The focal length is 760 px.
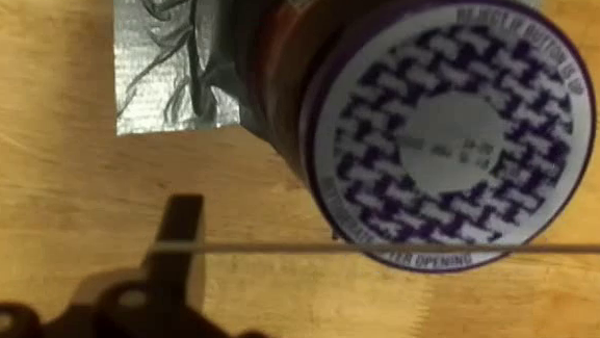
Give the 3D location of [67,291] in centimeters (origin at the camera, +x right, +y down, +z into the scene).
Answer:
(-9.6, 5.0, 31.3)

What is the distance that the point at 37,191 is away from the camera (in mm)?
296

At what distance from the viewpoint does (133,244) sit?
31.1 cm

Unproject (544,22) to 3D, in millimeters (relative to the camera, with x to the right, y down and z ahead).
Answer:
(51, -31, 159)

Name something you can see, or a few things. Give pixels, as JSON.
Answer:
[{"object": "elastic", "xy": [263, 247]}]

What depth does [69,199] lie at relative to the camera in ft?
0.982

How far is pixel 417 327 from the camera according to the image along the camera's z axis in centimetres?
35.1

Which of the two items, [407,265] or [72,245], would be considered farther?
[72,245]

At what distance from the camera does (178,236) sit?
137 mm

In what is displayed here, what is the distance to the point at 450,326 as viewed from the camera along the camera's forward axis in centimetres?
35.3

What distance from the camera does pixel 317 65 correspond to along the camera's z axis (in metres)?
0.165

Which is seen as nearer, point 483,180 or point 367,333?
point 483,180

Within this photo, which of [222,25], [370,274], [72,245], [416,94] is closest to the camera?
[416,94]

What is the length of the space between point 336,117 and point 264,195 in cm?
15.5

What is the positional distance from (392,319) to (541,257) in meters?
0.071

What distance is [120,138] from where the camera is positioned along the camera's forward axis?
0.294 meters

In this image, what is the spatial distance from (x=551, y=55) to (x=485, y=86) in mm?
15

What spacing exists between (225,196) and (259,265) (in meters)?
0.036
